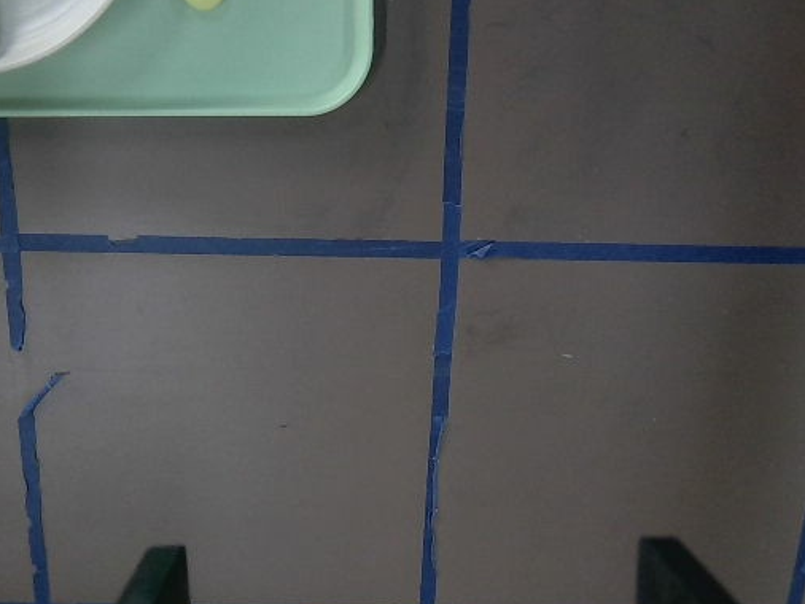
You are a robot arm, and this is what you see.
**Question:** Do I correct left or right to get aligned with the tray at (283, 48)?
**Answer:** left

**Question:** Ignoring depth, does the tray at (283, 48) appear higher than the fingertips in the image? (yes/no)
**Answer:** yes

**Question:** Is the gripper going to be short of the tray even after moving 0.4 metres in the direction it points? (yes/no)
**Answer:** no

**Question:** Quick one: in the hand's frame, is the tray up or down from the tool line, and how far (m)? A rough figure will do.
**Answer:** 0.16 metres up

